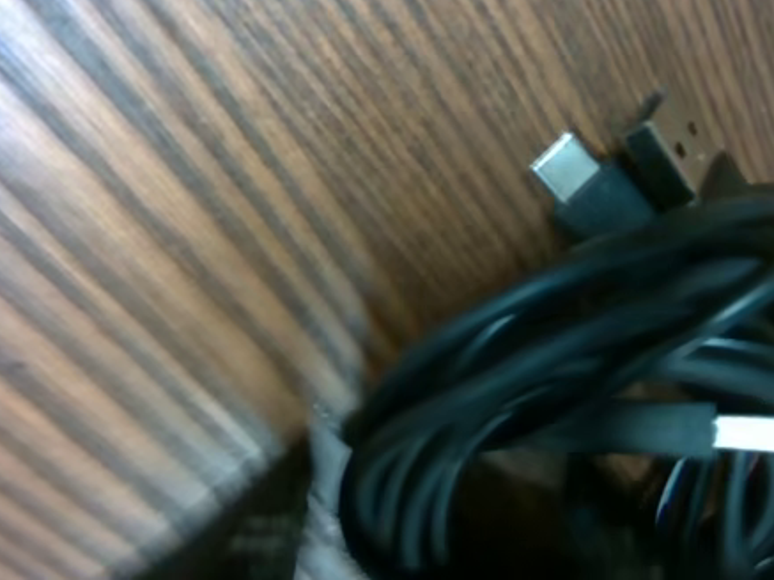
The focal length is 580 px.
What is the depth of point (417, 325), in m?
0.093
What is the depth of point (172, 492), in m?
0.098
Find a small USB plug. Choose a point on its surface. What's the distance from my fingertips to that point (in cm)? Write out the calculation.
Where the fingertips would meet: at (436, 466), depth: about 9.5 cm
Small USB plug: at (604, 208), depth: about 8.6 cm
Ahead = object depth - fingertip depth = 8.6 - 9.5 = -0.9 cm
Right of the fingertips: about 2.5 cm
Down from the fingertips: about -4.2 cm
Distance = sqrt(ahead^2 + right^2 + down^2) = sqrt((-0.9)^2 + 2.5^2 + (-4.2)^2) = 5.0 cm
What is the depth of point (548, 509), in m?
0.112
